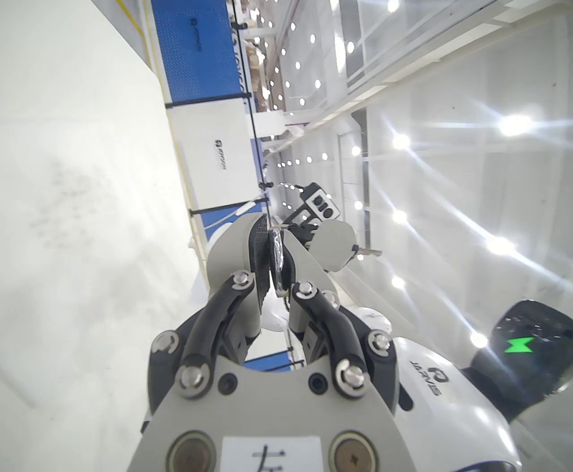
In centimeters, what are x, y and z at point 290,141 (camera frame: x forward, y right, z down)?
(1076.7, 61.0, -482.7)

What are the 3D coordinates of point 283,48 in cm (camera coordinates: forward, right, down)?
(1005.5, 25.6, -925.5)

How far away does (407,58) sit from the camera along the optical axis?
5558mm

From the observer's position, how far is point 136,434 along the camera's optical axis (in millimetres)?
258

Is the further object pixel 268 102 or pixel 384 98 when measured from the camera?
pixel 268 102

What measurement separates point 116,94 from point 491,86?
7.976 meters

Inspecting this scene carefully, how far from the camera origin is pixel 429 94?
20.187 feet

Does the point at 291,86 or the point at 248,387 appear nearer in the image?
the point at 248,387

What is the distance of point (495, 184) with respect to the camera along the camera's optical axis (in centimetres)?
525.7

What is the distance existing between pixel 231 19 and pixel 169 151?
9.718ft

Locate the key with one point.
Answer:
(369, 252)

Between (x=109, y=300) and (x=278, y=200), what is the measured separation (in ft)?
35.481

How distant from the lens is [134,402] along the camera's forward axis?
0.270 meters

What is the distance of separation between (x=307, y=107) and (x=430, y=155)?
5.971 meters

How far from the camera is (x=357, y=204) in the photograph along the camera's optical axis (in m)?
9.537

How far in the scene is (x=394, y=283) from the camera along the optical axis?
8.507m

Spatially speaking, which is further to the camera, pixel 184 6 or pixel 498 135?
pixel 498 135

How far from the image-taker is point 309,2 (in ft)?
26.266
